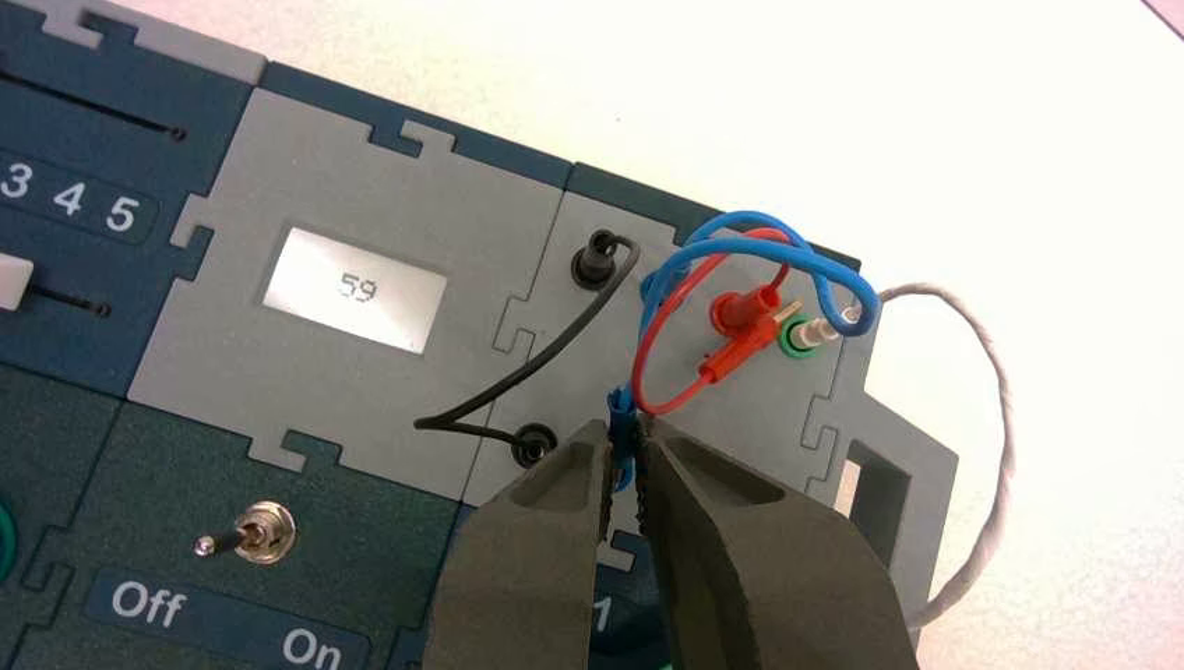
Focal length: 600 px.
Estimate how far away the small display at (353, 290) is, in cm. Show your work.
Physical span ≈ 4.9 cm
Edges: (276, 265), (434, 316)
Span in pixels = sqrt((434 - 276)^2 + (316 - 265)^2) = 166 px
Depth = focal length * physical span / span in pixels = 600 * 4.9 / 166 = 17.7 cm
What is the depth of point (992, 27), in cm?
31.0
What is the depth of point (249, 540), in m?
0.159
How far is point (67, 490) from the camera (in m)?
0.163
